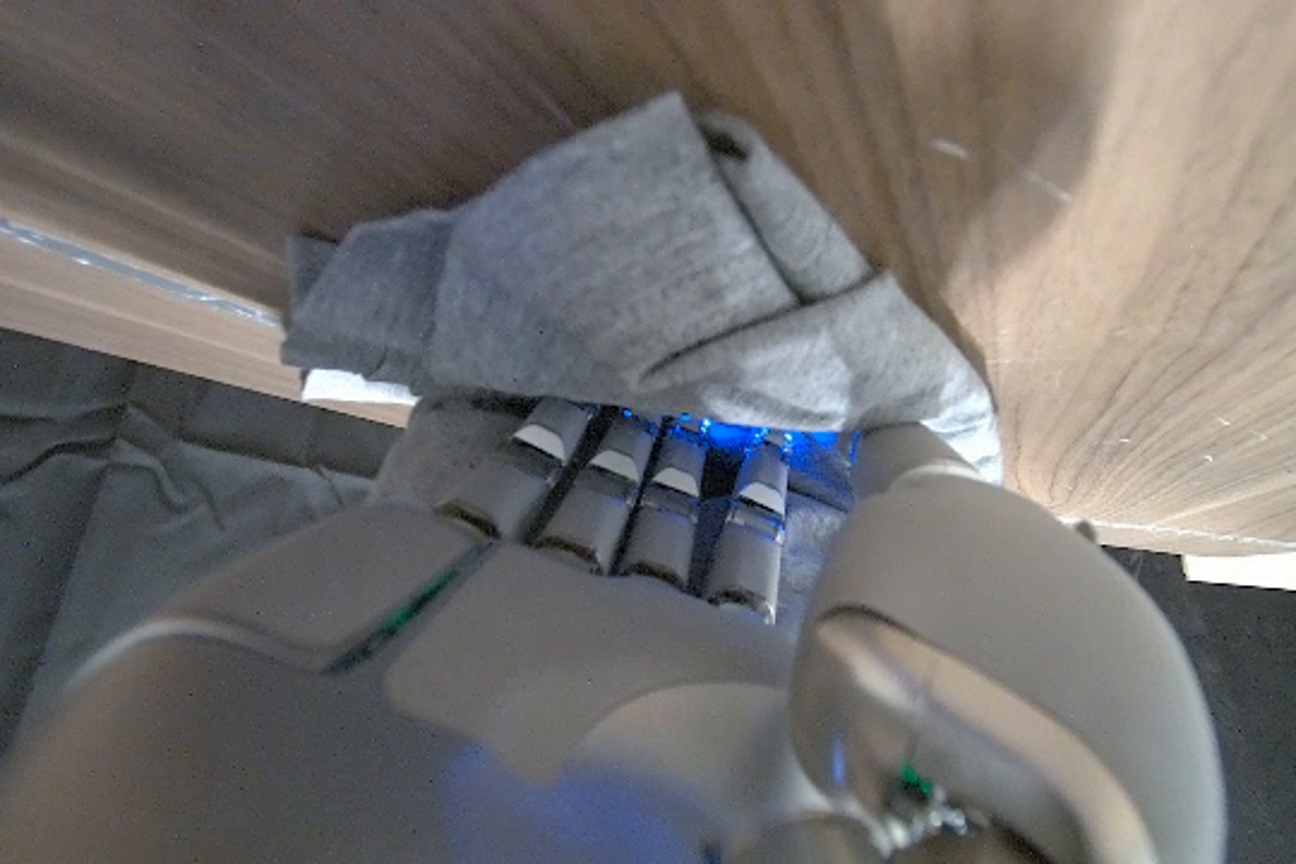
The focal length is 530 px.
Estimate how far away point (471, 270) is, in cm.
9.0
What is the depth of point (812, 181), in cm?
7.4
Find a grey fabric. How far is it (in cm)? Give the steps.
Pixel: (646, 279)
Edges: (638, 405), (683, 104)
Size in the image = √((683 − 638)² + (405 − 104)²) = 304 px
Real size ≈ 4.7 cm
Depth = focal length × real size / size in the image = 530 × 4.7 / 304 = 8.2 cm
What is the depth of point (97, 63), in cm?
8.0
